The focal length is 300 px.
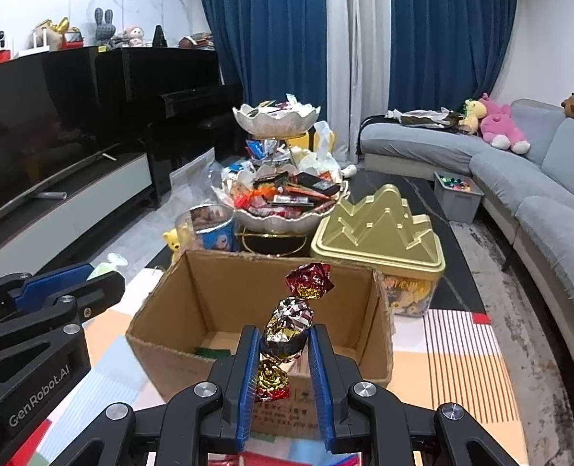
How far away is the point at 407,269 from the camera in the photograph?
1.292 ft

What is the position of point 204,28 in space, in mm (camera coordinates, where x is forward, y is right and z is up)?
(2341, -801, 2054)

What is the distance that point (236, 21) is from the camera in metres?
2.21

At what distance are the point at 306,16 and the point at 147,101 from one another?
1.57 m

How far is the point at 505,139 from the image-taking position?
1617mm

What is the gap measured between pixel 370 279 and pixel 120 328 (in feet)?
1.32

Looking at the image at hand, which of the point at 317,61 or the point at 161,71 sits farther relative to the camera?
the point at 317,61

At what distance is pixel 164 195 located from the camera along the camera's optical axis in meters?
2.02

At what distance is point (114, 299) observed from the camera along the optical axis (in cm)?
13.9

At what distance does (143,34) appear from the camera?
5.424ft

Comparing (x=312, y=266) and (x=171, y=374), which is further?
(x=171, y=374)

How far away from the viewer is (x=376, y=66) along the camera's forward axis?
221.2 cm

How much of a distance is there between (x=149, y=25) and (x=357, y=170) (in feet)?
7.16

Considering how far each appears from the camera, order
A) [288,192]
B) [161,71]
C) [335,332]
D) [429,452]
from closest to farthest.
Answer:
[429,452]
[335,332]
[288,192]
[161,71]

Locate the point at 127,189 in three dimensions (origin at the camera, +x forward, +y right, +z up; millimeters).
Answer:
(1492, -901, 262)

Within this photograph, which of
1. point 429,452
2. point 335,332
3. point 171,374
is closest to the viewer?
point 429,452

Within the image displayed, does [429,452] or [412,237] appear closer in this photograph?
[429,452]

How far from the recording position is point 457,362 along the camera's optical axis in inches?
13.84

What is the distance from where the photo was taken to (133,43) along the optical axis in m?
1.58

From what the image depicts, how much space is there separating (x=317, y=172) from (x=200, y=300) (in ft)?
1.48

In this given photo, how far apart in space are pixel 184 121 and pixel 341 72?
1377 mm

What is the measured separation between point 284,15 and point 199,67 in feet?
2.88

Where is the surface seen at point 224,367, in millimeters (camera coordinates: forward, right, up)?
(89, -21, -44)
